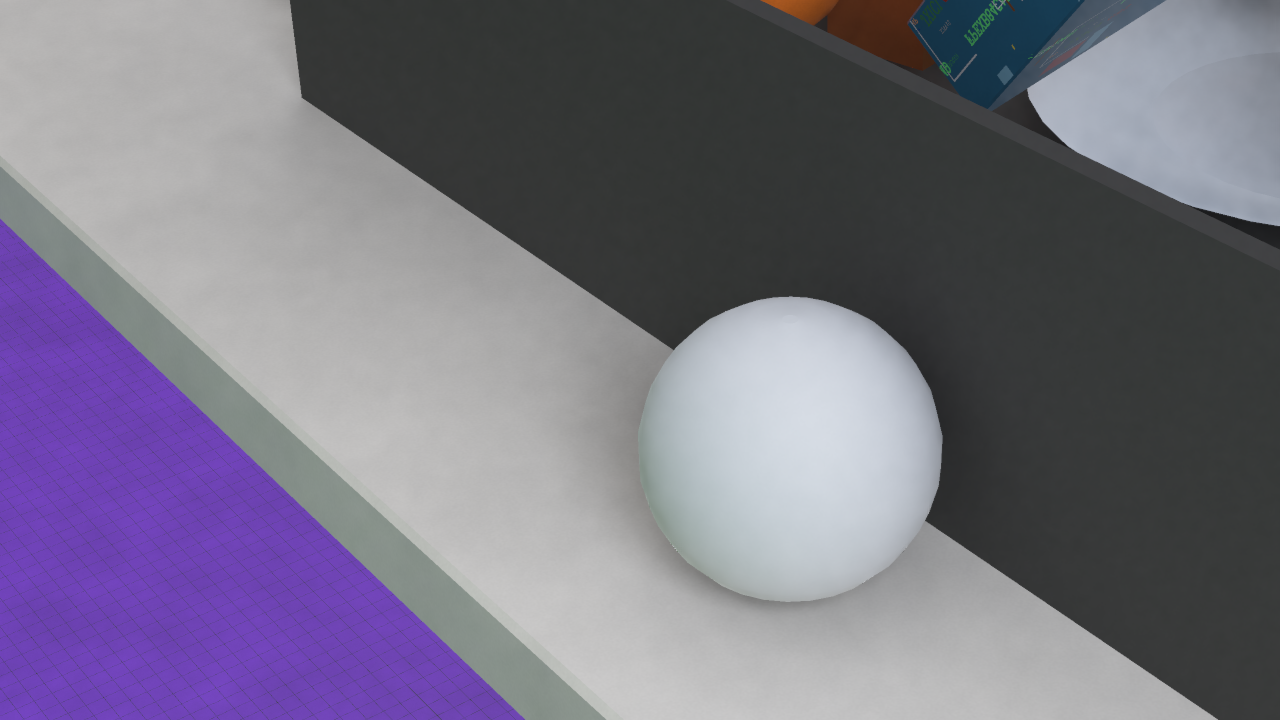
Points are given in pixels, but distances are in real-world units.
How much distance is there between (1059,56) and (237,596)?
1060mm

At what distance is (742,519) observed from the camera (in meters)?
0.52

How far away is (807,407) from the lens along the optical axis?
514 millimetres

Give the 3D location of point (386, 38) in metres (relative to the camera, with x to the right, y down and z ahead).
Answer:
(-0.084, -0.107, 0.742)

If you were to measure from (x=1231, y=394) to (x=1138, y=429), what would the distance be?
3.2 centimetres

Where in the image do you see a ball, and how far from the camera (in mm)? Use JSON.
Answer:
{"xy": [790, 449], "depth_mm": 512}

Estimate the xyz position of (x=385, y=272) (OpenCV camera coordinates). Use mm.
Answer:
(-80, -28, 704)

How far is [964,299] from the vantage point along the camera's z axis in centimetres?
54.0

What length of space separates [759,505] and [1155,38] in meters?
0.36

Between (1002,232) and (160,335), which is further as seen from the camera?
(160,335)

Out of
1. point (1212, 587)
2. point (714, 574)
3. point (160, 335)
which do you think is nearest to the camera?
point (1212, 587)

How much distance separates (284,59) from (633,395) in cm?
27.1

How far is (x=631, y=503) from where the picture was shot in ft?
1.96

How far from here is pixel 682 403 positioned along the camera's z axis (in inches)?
20.74

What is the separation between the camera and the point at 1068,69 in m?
0.77

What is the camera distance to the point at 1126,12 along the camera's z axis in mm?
648

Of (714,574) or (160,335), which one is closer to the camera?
(714,574)

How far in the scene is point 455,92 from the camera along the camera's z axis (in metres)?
0.71
